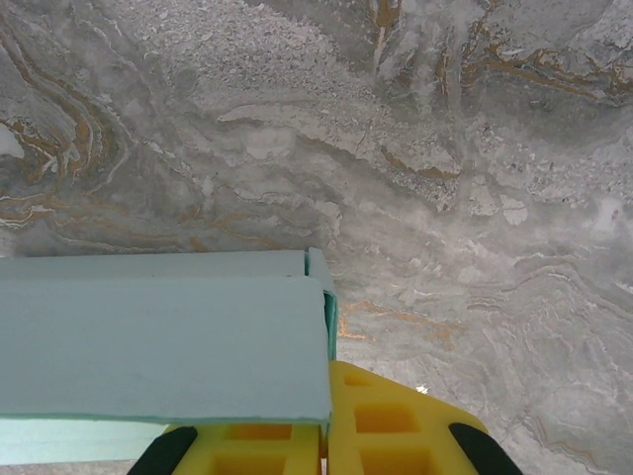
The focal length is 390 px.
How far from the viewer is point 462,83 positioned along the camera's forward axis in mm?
186

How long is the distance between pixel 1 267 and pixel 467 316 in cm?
22.4

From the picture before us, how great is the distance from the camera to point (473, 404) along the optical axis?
0.198 meters

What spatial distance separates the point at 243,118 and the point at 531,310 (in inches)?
6.81

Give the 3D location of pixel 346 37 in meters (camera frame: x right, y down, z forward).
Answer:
(0.014, -0.096, 0.184)

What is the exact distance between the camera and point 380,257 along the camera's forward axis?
19.3cm

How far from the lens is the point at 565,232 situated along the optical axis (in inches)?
7.52

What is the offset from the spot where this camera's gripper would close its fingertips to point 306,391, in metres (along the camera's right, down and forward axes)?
(-0.003, -0.009, -0.027)

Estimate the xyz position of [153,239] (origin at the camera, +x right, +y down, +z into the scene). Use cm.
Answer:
(-8.2, 0.1, 19.3)

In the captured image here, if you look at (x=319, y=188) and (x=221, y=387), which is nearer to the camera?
(x=221, y=387)

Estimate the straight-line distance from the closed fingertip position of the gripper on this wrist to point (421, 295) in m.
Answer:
0.113

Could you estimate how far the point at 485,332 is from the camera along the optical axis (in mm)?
195

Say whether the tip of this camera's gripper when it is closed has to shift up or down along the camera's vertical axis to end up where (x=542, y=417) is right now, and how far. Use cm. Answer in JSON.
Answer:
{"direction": "down", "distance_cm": 5.8}

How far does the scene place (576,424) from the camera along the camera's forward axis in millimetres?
199

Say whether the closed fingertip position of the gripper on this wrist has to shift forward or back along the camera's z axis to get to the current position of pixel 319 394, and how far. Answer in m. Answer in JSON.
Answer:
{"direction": "back", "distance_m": 0.027}

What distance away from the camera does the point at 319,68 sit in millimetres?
186

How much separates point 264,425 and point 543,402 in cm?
19.1

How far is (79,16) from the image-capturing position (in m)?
0.185

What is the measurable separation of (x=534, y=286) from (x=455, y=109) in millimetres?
97

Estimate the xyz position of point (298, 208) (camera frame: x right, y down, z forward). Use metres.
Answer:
(-0.010, -0.015, 0.191)

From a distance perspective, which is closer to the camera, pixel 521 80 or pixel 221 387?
pixel 221 387

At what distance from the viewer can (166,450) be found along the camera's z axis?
5.8cm

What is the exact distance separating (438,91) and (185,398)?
17.5 centimetres

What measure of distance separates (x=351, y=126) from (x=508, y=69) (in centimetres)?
8.1
